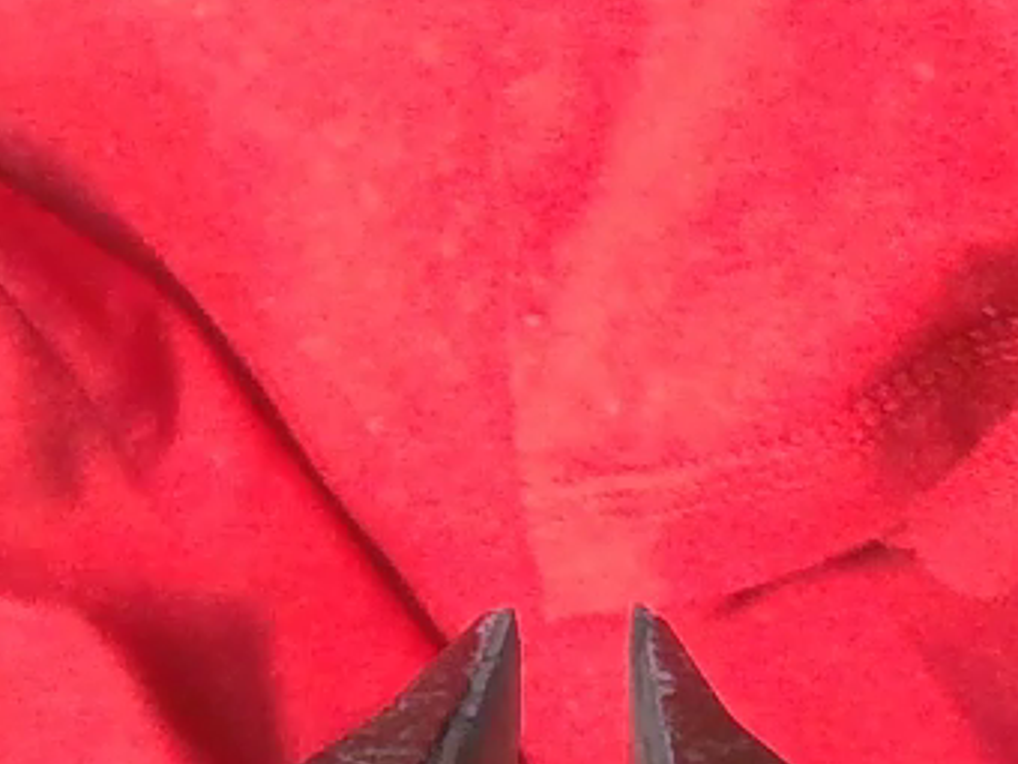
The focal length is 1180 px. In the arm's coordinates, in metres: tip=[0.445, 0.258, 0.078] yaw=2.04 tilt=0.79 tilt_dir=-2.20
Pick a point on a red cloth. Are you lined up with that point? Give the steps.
Red cloth: at (929, 238)
Where the gripper would land if lowered straight down: (701, 558)
Error right in the picture ≈ 0.037 m
Error up in the picture ≈ 0.050 m
Picture right, in the arm's axes = (cos(yaw), sin(yaw)) = (cos(2.04), sin(2.04)) = (-0.452, 0.892)
Picture up, in the arm's axes = (-sin(yaw), cos(yaw)) = (-0.892, -0.452)
Move = error right × picture right + error up × picture up = 0.037 × (-0.452, 0.892) + 0.050 × (-0.892, -0.452) = (-0.061, 0.010) m
New position = tip + move = (0.445, 0.258) + (-0.061, 0.010) = (0.384, 0.268) m
Distance to move = √((-0.061)² + 0.010²) = 0.062 m
Lined up (within 0.02 m)? 0.062 ≥ 0.02, so no
